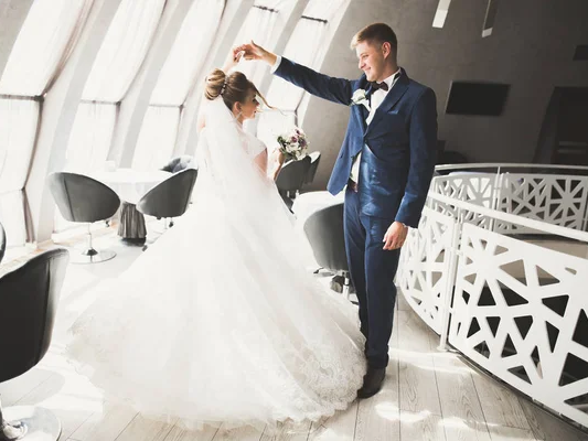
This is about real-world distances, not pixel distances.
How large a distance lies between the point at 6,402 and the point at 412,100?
2645mm

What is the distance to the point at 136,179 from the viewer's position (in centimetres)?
493

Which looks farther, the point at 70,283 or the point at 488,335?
the point at 70,283

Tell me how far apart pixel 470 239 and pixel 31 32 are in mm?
4425

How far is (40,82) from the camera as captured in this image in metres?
4.91

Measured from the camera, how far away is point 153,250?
2.69 meters

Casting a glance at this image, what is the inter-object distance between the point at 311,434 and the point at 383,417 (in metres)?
0.43

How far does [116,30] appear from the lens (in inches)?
229

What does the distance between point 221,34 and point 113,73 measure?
2.45m

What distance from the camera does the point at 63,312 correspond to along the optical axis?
3604 mm

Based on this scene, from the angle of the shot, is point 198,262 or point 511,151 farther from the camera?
point 511,151

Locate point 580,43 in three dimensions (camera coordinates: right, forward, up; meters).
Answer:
(5.67, 9.59, 3.50)

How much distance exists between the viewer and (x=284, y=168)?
22.9 ft

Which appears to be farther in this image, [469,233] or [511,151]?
[511,151]

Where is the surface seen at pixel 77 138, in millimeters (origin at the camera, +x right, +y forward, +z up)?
(-2685, 5852, 1021)

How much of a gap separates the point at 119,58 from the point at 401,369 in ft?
16.8

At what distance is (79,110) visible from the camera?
228 inches

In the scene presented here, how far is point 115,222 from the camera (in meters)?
6.29

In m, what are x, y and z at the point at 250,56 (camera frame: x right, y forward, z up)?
(-0.25, 2.80, 0.97)

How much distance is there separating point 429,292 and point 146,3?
4.98 meters

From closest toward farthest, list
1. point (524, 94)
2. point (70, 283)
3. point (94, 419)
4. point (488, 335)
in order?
point (94, 419)
point (488, 335)
point (70, 283)
point (524, 94)

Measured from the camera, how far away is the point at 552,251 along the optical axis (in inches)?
101

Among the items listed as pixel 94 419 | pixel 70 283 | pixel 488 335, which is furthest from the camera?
pixel 70 283
